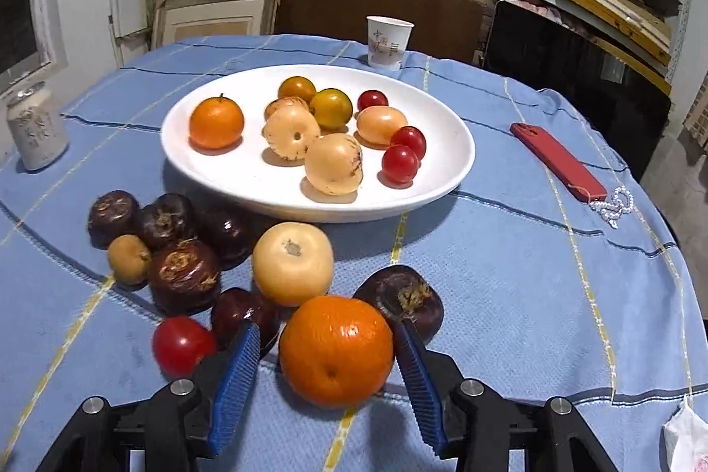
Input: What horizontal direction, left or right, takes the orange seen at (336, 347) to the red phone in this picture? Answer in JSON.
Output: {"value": "right"}
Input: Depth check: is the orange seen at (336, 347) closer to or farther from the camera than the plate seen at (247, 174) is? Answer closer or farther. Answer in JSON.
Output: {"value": "closer"}
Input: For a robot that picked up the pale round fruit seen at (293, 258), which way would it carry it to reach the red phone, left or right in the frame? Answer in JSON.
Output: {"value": "right"}
